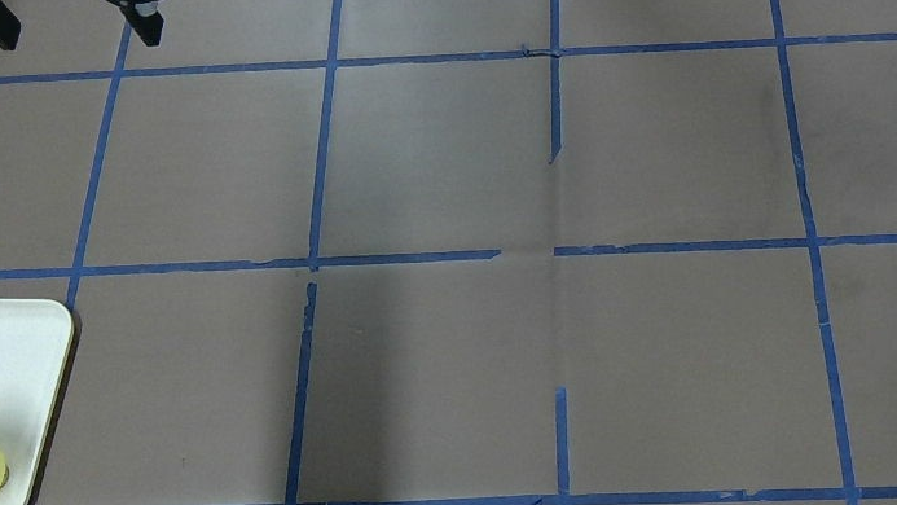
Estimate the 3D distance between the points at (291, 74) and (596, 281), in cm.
41.5
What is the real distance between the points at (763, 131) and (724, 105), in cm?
4.9
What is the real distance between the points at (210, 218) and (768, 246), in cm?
55.9
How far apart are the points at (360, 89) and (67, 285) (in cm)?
35.5
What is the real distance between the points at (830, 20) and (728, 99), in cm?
15.4
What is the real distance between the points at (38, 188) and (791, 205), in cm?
77.7
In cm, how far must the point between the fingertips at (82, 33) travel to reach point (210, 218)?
37.6
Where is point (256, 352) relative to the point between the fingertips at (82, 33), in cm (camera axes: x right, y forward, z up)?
1.5, 29.9, -22.7
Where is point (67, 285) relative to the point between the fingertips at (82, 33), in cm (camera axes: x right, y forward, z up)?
-18.4, 33.6, -16.4
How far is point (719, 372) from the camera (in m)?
0.828
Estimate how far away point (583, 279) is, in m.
0.868
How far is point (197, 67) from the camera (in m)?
0.998
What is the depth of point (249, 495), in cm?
80.3
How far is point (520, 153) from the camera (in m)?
0.935
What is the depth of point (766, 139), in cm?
92.6
